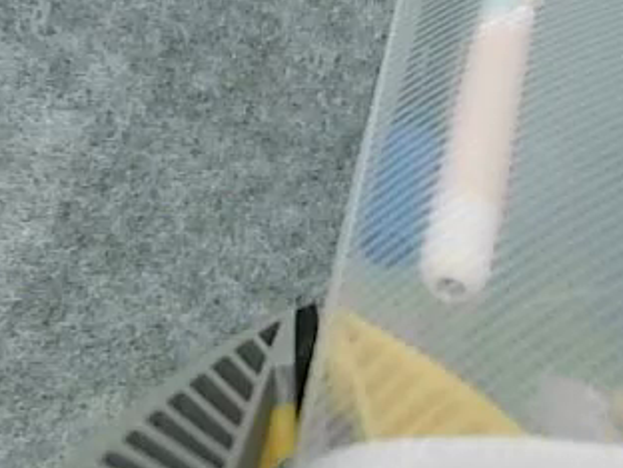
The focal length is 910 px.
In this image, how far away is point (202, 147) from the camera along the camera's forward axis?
0.794ft

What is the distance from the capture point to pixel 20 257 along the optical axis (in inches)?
9.65

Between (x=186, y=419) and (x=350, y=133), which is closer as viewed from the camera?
(x=186, y=419)

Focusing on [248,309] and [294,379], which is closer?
[294,379]

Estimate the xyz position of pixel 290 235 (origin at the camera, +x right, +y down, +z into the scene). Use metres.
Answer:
(-0.006, 0.000, 0.249)

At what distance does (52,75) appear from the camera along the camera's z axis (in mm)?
236

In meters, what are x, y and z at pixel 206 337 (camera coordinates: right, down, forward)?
(-0.029, 0.028, 0.254)

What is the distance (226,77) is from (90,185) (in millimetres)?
46

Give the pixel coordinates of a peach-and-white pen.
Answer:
(476, 143)

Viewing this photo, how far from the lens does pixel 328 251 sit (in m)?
0.250

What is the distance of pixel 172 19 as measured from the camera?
234 mm

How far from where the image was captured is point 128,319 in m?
0.251

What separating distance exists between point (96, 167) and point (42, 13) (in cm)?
4.1

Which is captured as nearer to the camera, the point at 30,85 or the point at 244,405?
the point at 244,405

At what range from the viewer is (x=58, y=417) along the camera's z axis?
0.254 m

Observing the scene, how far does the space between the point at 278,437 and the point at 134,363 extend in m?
0.169

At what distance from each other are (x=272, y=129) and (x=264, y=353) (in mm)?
148

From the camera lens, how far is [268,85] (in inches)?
9.43
